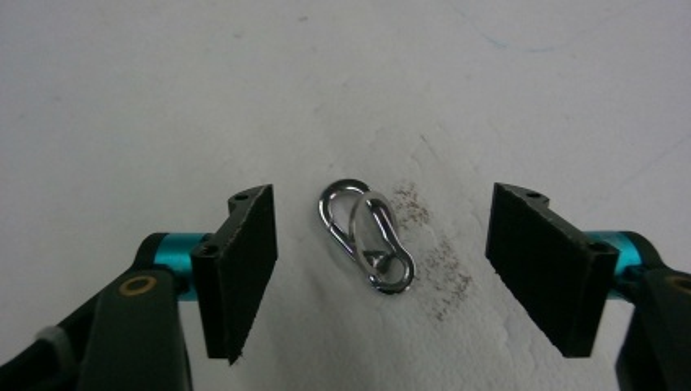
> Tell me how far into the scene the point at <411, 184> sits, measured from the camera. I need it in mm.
148 millimetres
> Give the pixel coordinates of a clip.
<367, 237>
